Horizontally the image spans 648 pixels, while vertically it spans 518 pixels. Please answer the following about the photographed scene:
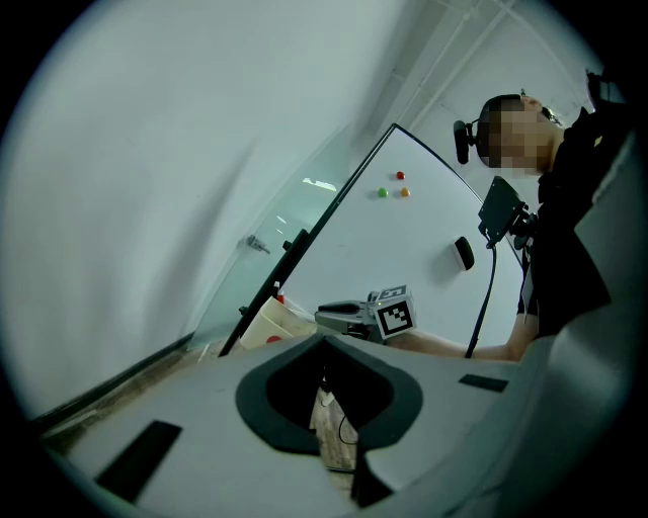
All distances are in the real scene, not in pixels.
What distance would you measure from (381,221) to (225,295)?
1.173 m

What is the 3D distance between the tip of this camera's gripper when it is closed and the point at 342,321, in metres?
0.184

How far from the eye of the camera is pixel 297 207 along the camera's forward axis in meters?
1.269

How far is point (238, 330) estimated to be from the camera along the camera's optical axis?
330 millimetres

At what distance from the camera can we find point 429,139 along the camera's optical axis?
5.533 feet

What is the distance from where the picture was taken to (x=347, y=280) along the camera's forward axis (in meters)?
0.378

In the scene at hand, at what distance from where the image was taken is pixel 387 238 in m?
0.398

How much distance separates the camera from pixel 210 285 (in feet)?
2.904

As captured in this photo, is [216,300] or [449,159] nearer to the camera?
[216,300]

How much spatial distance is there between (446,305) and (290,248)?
50.0 centimetres

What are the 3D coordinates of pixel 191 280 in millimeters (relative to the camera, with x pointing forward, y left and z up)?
(666, 698, -130)

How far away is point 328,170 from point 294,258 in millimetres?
1425

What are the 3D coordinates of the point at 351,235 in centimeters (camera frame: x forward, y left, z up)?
(39.0, -7.6, 5.6)

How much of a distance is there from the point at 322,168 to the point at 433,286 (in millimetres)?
1524

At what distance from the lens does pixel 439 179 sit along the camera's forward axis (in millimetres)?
439

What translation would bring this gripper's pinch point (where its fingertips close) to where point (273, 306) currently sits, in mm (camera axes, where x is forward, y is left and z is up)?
(197, 111, -52)

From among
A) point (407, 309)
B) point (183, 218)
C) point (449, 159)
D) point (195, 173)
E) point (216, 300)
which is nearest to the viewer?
point (407, 309)

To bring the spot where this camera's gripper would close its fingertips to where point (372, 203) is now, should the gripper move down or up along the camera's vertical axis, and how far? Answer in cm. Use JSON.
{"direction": "up", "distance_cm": 20.1}

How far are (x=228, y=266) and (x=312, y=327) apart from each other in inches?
37.26

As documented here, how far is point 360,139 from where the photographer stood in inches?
79.81

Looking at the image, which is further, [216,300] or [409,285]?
[216,300]

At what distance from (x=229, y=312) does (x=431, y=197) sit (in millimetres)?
1466

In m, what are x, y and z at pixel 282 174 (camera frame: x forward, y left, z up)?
(0.917, 0.260, 0.540)

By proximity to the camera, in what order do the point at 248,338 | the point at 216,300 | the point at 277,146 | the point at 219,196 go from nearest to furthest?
1. the point at 248,338
2. the point at 219,196
3. the point at 277,146
4. the point at 216,300

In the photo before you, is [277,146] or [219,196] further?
[277,146]

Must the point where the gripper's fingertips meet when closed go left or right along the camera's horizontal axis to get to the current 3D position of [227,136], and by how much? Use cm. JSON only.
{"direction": "left", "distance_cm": 33.0}

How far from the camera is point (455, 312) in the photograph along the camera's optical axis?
0.396 m
